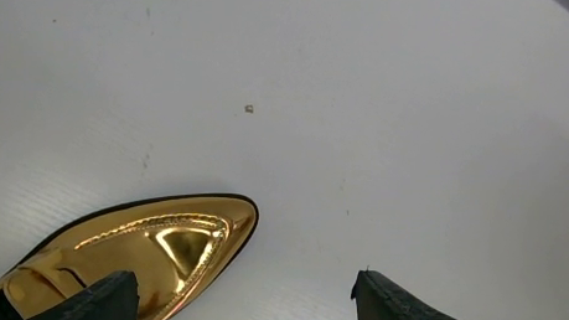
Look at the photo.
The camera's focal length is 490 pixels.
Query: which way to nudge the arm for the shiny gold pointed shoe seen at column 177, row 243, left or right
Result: left
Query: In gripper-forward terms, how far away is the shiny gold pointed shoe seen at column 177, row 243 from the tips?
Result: approximately 125 mm
